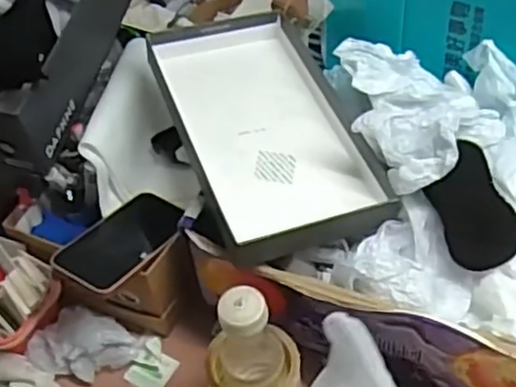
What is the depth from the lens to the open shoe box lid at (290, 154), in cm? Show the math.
Edges: (229, 20), (320, 245)
Physical span parallel to the image plane: about 25.6 cm
Span in the image = sqrt((320 - 229)^2 + (245 - 20)^2) = 243 px
Focal length: about 700 px
Depth = focal length * physical span / span in the image = 700 * 25.6 / 243 = 73.7 cm
